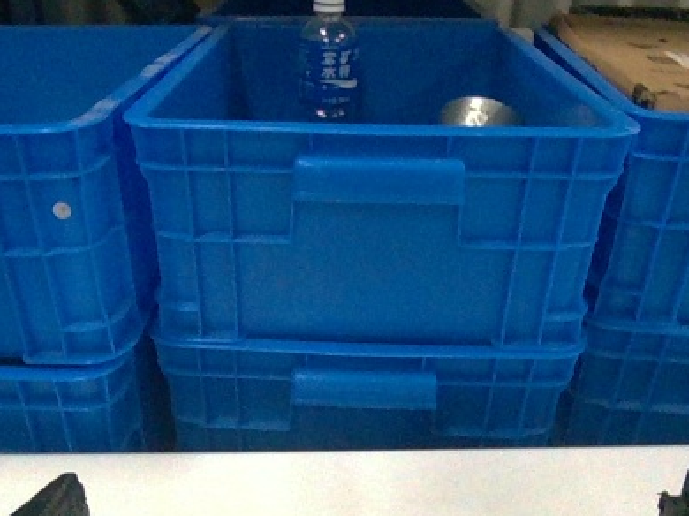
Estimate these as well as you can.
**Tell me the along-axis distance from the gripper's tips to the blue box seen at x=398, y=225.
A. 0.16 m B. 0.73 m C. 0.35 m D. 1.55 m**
C

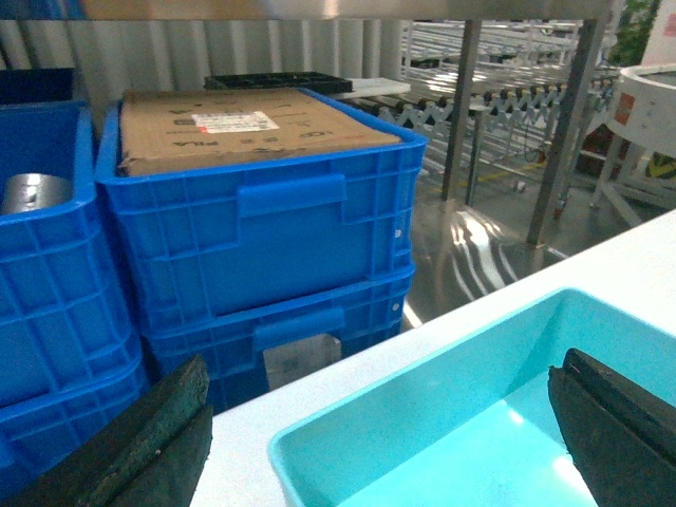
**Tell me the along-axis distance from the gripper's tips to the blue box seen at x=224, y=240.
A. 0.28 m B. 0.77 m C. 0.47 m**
A

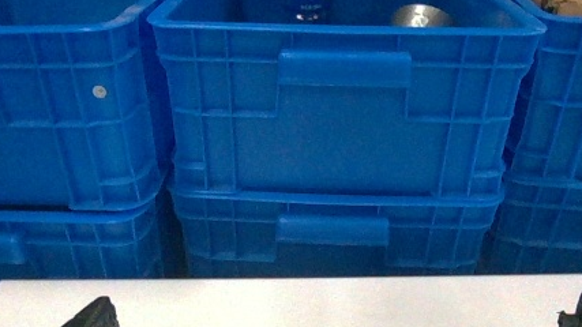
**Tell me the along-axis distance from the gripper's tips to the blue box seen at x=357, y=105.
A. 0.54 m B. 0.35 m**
B

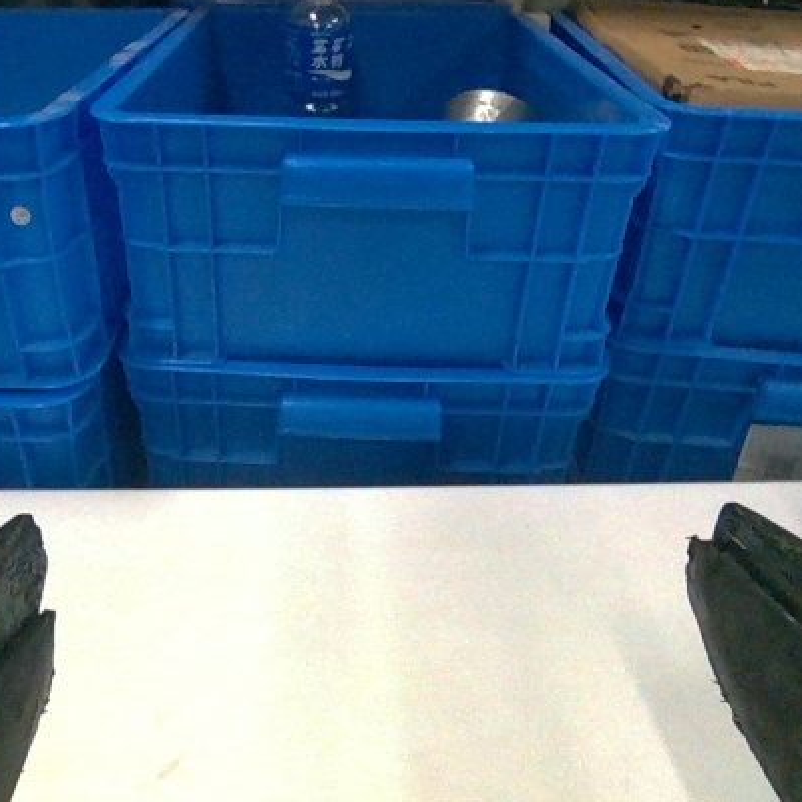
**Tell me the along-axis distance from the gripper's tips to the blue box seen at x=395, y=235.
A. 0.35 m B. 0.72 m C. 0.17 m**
A

